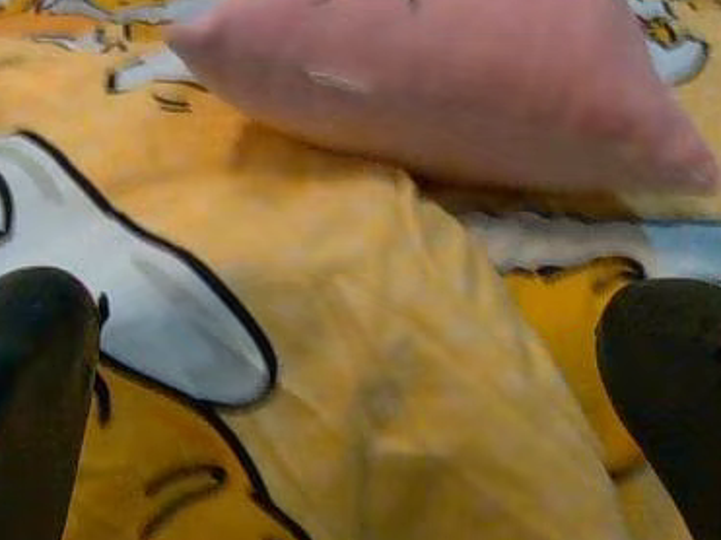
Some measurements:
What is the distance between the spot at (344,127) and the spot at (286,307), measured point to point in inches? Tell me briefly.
Straight line: 3.9 inches.
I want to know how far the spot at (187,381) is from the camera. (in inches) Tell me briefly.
Depth: 14.2 inches.
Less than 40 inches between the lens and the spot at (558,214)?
yes
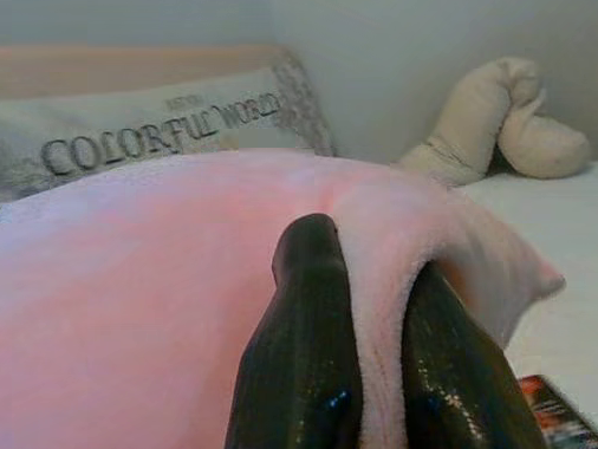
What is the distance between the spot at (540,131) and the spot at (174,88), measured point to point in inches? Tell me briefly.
Straight line: 34.2 inches.
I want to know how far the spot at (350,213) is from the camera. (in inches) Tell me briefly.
Depth: 3.6 inches.
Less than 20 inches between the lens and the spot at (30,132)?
no
